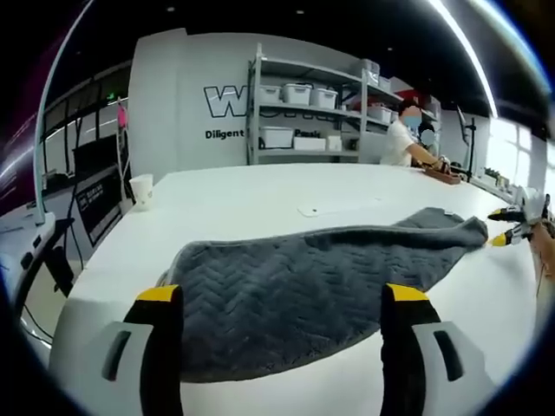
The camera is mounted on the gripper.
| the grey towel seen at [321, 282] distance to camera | 199 mm |
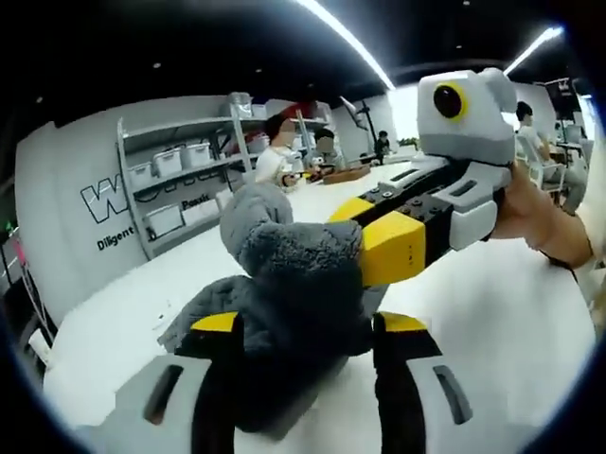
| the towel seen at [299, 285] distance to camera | 77 mm |
